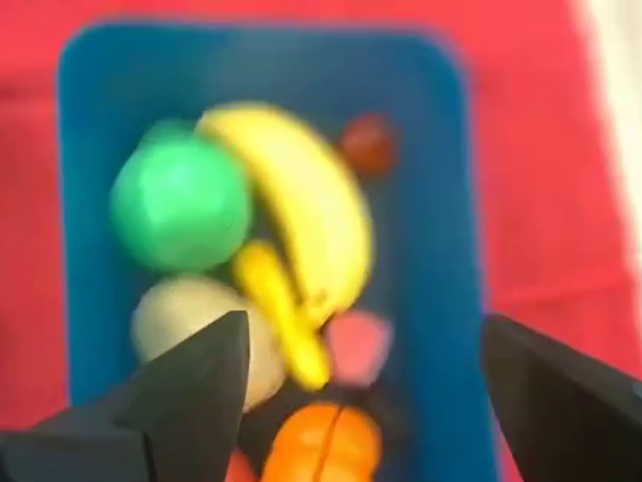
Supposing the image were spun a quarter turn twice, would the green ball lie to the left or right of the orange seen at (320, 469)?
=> right
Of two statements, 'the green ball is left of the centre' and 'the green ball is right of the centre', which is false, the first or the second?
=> the second
